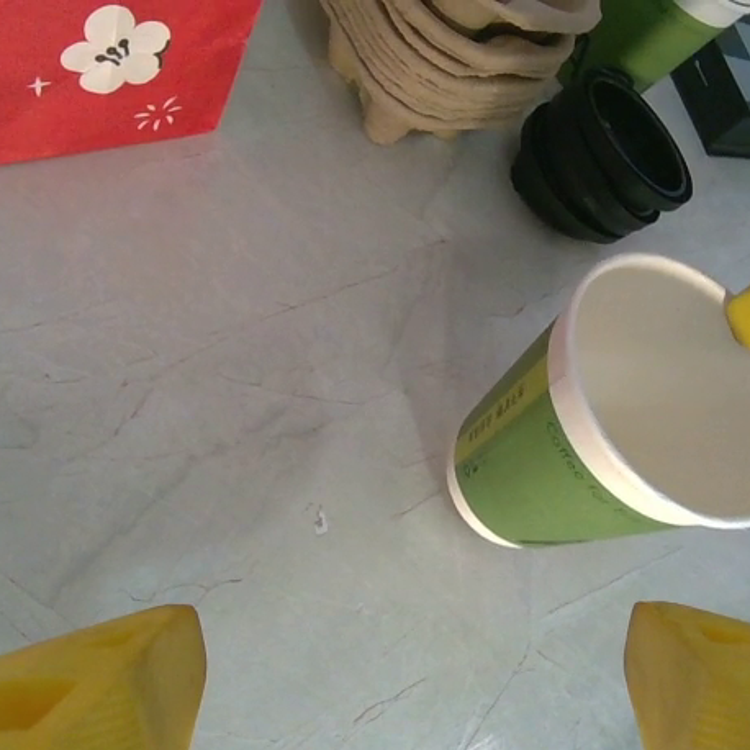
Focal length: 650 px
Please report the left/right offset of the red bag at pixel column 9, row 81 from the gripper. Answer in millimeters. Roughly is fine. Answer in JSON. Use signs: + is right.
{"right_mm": -128}

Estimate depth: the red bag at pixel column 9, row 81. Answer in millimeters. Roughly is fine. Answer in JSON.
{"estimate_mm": 204}

